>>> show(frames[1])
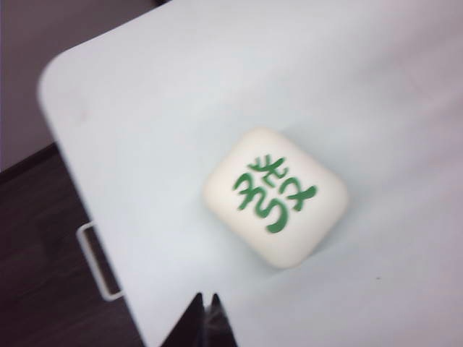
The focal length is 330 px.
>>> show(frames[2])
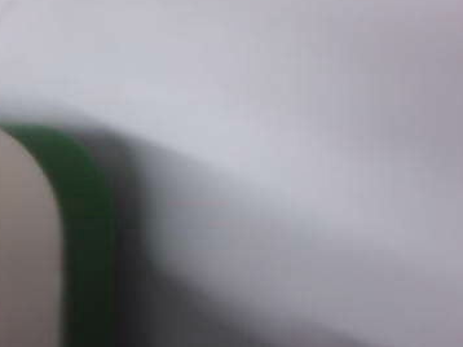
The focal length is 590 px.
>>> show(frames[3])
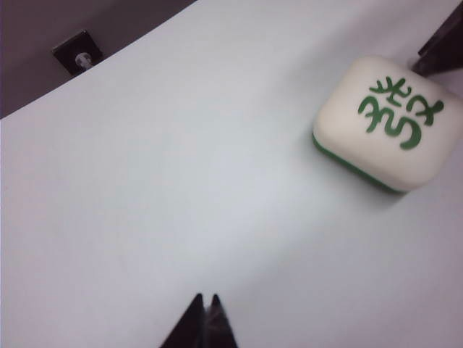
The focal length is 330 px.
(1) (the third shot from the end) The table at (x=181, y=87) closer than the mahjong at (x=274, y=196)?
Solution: No
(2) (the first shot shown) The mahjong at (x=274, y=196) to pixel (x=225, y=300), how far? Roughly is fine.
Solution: ~114 mm
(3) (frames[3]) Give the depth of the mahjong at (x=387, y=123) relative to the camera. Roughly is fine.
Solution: ~245 mm
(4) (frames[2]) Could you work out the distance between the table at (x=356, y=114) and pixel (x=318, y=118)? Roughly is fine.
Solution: ~8 mm
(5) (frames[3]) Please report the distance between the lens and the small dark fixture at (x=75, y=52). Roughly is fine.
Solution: ~731 mm
